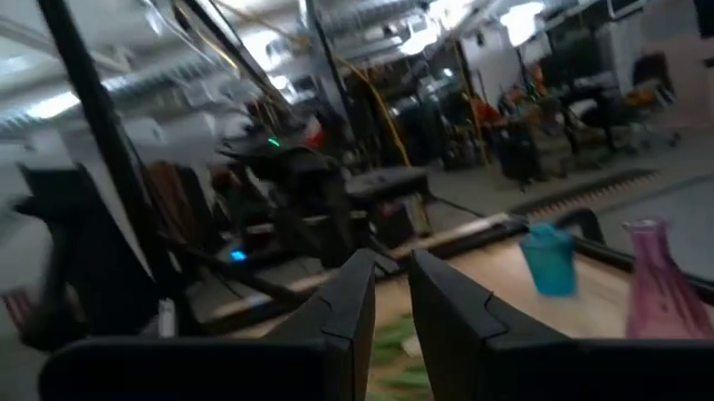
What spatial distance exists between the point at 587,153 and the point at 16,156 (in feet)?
21.36

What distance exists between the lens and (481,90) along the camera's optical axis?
5.26 m

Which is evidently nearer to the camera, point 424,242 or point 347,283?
point 347,283

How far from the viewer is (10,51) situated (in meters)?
3.60

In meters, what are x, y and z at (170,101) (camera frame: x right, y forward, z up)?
(-2.492, 4.714, 1.315)

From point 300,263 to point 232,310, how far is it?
1.062 feet

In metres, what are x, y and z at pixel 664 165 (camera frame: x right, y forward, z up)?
(2.845, 3.364, 0.347)

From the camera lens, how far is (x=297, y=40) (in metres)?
4.71

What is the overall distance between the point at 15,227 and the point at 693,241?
560.9 centimetres

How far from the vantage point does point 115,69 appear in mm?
4237

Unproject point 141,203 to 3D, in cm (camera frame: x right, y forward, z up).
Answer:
(-40.8, 66.9, -0.2)

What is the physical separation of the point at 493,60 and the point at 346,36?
2.14m

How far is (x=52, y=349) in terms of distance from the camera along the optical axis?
0.69 metres

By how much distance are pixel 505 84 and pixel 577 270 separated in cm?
537.7

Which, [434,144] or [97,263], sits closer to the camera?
[97,263]

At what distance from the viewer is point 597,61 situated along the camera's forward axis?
429.6cm

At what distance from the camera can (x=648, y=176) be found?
3.23m

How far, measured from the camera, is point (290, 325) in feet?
0.20

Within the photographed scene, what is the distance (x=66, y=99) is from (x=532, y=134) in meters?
5.41

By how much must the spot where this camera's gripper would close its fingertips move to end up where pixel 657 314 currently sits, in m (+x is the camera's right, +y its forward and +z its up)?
(0.244, 0.199, -0.078)

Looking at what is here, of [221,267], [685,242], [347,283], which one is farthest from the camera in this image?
[685,242]

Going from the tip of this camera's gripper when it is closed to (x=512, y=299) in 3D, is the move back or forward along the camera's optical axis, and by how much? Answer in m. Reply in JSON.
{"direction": "forward", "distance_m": 0.409}

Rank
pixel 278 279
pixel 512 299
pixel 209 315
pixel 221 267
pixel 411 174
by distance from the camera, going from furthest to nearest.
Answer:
pixel 411 174 > pixel 278 279 > pixel 209 315 > pixel 221 267 > pixel 512 299

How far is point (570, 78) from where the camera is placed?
14.325 ft

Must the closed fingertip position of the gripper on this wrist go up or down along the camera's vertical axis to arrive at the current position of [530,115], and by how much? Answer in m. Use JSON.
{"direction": "up", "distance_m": 1.095}

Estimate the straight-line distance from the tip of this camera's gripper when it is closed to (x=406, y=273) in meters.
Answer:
0.64

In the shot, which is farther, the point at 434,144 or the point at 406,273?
the point at 434,144
